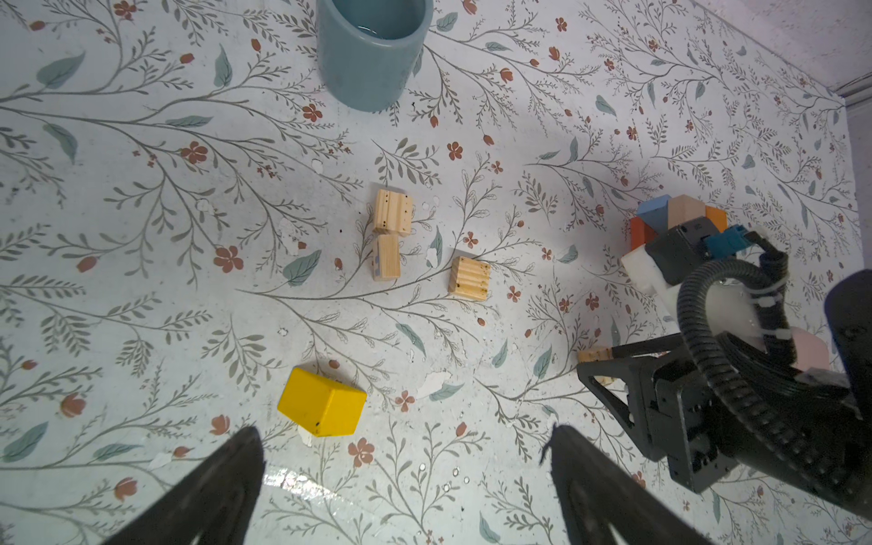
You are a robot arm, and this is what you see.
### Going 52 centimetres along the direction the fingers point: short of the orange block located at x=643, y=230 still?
no

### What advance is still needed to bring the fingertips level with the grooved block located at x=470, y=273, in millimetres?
167 millimetres

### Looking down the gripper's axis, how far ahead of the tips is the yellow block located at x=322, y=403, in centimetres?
8.1 centimetres

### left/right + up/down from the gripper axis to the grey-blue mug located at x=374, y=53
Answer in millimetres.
left by 20 millimetres, up by 116 millimetres

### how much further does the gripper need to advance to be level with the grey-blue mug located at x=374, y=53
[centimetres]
17.3 centimetres

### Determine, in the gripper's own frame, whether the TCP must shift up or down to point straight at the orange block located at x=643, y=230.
down

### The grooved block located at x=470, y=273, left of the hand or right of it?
right

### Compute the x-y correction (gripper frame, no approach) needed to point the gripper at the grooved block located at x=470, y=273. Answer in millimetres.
right by 53 millimetres, down by 31 millimetres

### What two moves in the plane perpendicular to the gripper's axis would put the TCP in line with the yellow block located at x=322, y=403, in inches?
left by 2.2 inches, down by 2.9 inches

